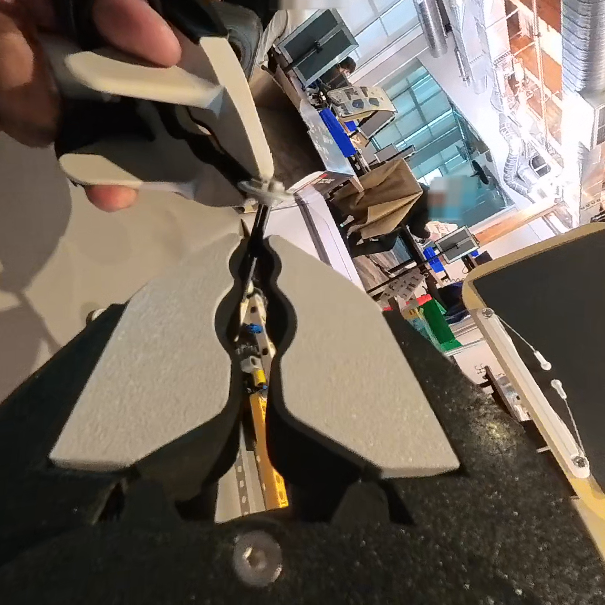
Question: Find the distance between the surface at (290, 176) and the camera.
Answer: The camera is 54.6 centimetres from the surface at (290, 176).

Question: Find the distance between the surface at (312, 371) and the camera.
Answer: The camera is 8.2 centimetres from the surface at (312, 371).

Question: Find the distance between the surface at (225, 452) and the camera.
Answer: The camera is 7.5 centimetres from the surface at (225, 452).

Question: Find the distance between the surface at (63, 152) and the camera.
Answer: The camera is 14.4 centimetres from the surface at (63, 152).

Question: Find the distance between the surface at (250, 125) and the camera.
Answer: The camera is 13.5 centimetres from the surface at (250, 125).

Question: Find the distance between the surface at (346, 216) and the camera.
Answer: The camera is 434.1 centimetres from the surface at (346, 216).

